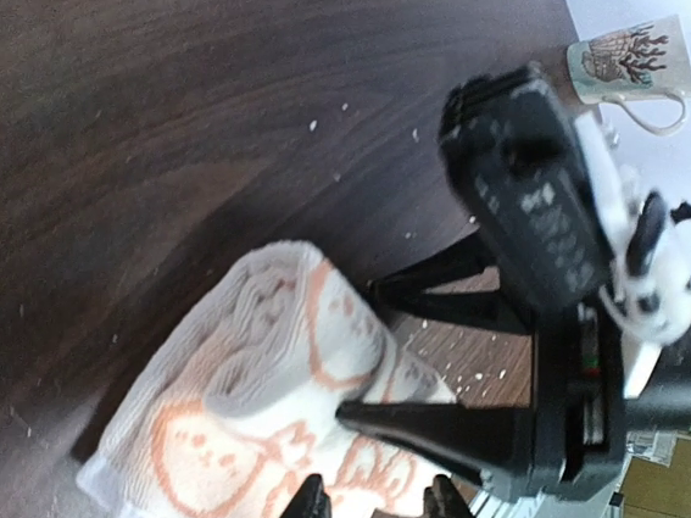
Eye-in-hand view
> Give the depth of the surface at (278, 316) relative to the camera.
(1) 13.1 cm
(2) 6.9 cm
(1) 13.1 cm
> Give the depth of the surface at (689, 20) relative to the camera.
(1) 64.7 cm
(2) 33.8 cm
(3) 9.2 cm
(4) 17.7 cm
(2) 33.8 cm
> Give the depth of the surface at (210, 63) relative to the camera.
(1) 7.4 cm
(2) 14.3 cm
(2) 14.3 cm
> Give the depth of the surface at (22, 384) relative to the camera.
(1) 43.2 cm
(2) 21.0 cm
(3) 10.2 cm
(3) 10.2 cm
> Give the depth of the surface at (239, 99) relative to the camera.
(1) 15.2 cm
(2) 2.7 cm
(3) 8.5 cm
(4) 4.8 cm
(1) 15.2 cm
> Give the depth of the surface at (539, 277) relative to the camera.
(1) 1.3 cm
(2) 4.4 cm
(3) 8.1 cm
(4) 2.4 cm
(3) 8.1 cm
